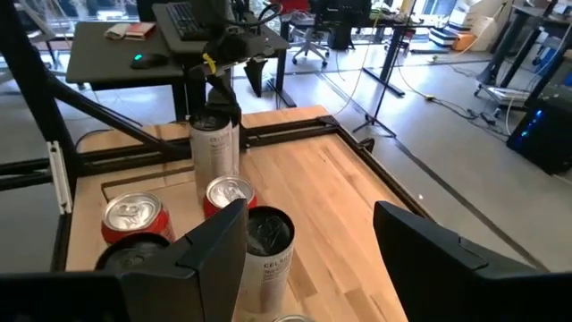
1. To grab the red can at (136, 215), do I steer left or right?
left
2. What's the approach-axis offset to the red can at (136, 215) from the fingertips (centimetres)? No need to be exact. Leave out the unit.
16
